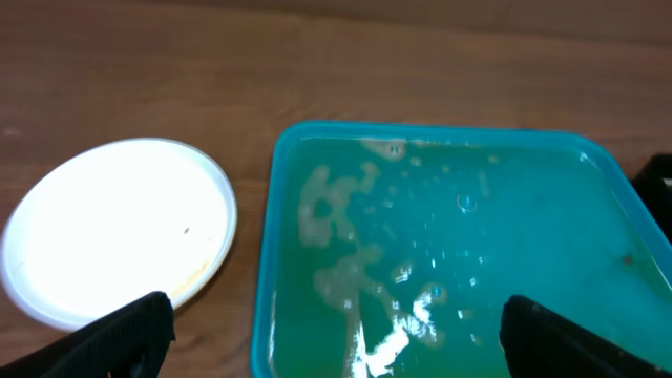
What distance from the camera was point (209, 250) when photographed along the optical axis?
0.31 metres

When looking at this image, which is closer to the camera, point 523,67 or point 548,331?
point 548,331

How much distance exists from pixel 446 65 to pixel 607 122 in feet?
0.80

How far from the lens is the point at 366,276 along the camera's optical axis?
1.035ft

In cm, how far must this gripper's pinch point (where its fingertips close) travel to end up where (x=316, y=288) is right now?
21.8

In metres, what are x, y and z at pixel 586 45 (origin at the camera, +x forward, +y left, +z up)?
(0.608, -0.447, 0.260)

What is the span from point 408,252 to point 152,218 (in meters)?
0.25

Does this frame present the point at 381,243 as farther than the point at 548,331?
Yes

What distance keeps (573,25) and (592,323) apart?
0.54 meters

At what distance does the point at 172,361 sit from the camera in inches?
10.44

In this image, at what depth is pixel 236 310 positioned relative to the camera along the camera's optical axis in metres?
0.29

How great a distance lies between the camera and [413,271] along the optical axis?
1.057 ft

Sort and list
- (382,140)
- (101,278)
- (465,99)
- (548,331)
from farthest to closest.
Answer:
(465,99) → (382,140) → (101,278) → (548,331)

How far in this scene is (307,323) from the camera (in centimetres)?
28.7

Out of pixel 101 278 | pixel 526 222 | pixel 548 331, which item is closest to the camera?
pixel 548 331

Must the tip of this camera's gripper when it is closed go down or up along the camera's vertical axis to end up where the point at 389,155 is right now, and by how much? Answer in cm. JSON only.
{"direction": "up", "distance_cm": 7.4}

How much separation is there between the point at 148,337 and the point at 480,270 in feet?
1.01

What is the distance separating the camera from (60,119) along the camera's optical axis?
408 mm

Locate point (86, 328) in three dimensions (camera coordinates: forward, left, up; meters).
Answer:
(0.071, 0.053, -0.029)

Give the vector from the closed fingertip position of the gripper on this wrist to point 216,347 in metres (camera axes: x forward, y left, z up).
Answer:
(0.179, 0.097, -0.093)

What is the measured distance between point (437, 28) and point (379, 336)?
1.757 ft

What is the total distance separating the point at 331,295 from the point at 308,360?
56mm

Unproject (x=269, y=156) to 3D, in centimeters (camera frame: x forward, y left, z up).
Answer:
(39.7, 8.0, 3.8)

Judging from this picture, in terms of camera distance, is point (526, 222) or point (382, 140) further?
point (382, 140)

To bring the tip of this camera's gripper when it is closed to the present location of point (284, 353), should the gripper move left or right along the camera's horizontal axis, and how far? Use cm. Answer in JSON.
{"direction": "left", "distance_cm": 4.2}

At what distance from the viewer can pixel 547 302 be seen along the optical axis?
12.37 inches

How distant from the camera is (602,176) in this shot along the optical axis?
0.41m
